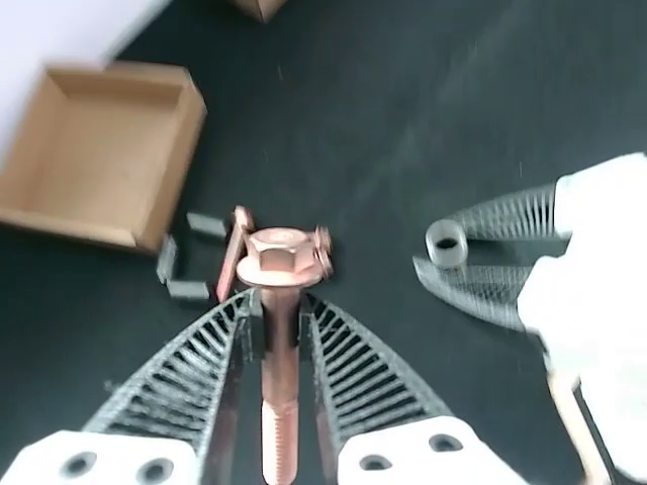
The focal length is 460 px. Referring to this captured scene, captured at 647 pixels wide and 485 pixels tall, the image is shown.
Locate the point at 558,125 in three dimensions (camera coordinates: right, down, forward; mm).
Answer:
(220, -97, 412)

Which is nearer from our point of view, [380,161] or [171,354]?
[171,354]

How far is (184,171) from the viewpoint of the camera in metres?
0.421

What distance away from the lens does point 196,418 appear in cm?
8.5

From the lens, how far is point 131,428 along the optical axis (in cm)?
8.1

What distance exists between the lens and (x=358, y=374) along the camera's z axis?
0.316 feet

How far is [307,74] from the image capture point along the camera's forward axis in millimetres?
453

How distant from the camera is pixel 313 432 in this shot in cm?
33.4

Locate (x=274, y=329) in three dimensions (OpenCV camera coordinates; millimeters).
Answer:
(-11, 27, 129)

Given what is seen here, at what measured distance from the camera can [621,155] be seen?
39.7 cm

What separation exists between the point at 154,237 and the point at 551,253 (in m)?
0.325

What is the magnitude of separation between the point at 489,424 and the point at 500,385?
0.095ft

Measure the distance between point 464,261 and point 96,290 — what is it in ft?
1.002

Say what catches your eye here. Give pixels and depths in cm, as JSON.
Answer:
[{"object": "copper-coloured hex-head bolt", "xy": [278, 264], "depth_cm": 12.3}]

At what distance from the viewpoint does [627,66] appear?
43.0 centimetres

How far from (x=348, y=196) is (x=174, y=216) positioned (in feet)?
0.507

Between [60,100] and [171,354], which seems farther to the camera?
[60,100]
